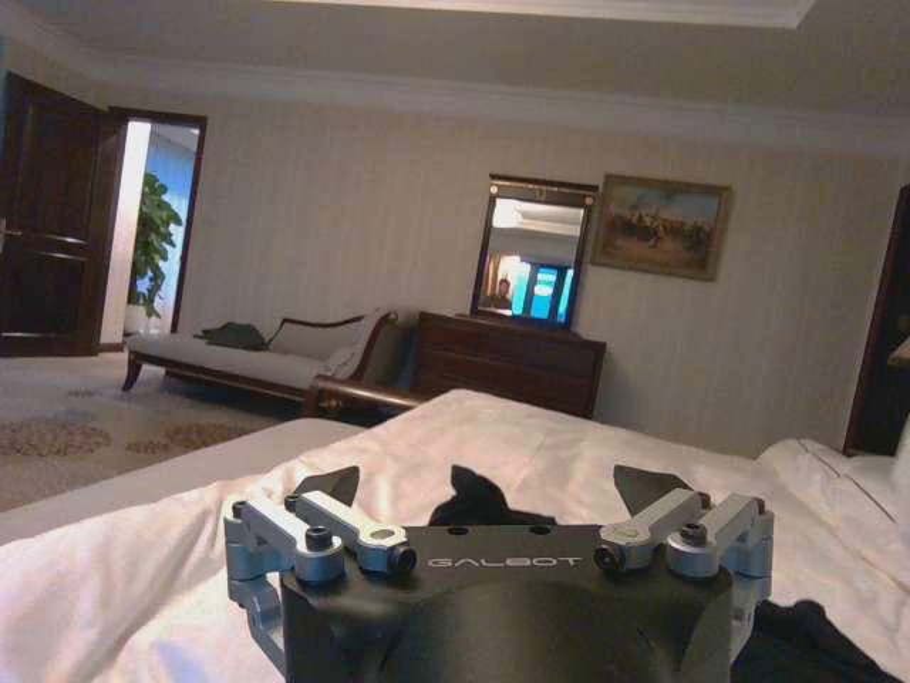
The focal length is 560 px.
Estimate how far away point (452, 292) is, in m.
3.946
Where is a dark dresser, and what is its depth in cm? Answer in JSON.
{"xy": [545, 369], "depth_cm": 333.0}
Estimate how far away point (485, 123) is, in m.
3.873
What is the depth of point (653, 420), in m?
3.681
